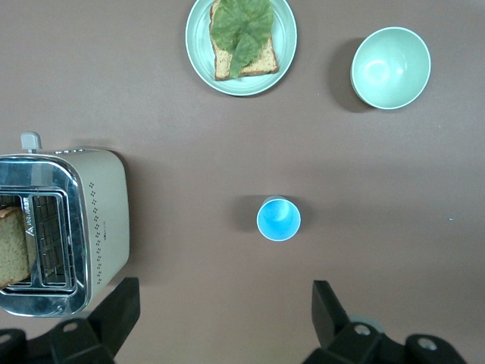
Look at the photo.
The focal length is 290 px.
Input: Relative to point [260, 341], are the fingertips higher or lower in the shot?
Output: The fingertips are higher in the shot.
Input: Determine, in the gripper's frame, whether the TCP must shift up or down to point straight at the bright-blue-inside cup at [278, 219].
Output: The gripper should go down.
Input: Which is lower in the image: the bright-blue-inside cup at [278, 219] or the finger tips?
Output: In the image, the finger tips appear lower than the bright-blue-inside cup at [278, 219].
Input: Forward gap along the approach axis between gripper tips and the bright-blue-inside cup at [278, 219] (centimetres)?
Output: The bright-blue-inside cup at [278, 219]: 42.3 cm.
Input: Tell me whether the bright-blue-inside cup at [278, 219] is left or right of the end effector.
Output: Easy: right.
